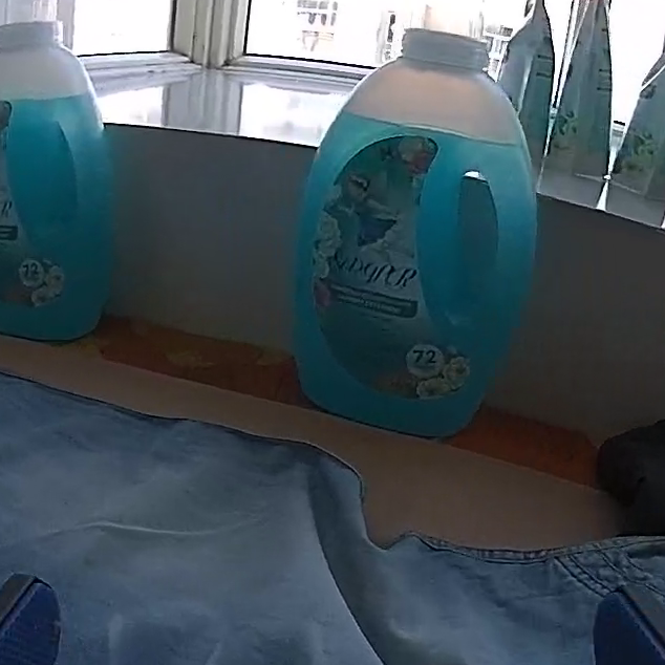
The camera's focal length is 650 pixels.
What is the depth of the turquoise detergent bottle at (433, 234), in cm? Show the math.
Real span ~ 15.8 cm
Opposite edges: (302, 209), (534, 253)
Apparent span = sqrt((534 - 302)**2 + (253 - 209)**2) = 236 px
Distance from the camera = focal length * real span / apparent span = 650 * 15.8 / 236 = 43.5 cm
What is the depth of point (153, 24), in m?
1.06
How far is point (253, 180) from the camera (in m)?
0.48
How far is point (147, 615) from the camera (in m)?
0.28
